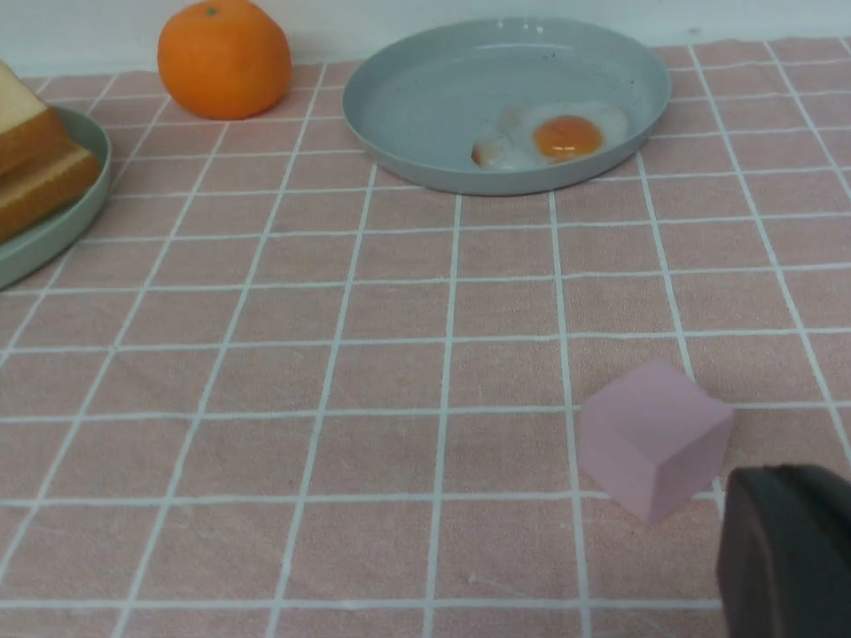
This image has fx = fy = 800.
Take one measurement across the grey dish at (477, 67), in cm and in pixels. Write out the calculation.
True size ≈ 18.2 cm
Edge pixels: (342, 106), (666, 106)
Size in pixels = 666 - 342 = 324 px
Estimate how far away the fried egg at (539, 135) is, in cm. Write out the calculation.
True size ≈ 8.4 cm
Edge pixels: (474, 144), (628, 125)
Size in pixels = √((628 - 474)² + (144 - 125)²) = 155 px
Depth = focal length · true size / size in pixels = 800 · 8.4 / 155 = 43.4 cm
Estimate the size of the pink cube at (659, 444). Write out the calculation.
True size ≈ 5.1 cm
Edge pixels: (589, 397), (712, 480)
Size in pixels = √((712 - 589)² + (480 - 397)²) = 148 px
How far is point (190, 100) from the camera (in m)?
0.480
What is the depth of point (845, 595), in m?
0.085
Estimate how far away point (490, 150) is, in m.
0.431
